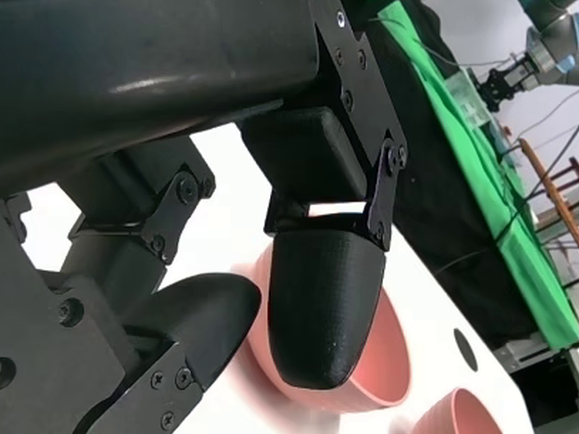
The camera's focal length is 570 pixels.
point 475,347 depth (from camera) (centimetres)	74.4
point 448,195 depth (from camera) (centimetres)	100.0
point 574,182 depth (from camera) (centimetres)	136.4
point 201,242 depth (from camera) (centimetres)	32.1
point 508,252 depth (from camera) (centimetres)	104.6
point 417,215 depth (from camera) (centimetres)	102.5
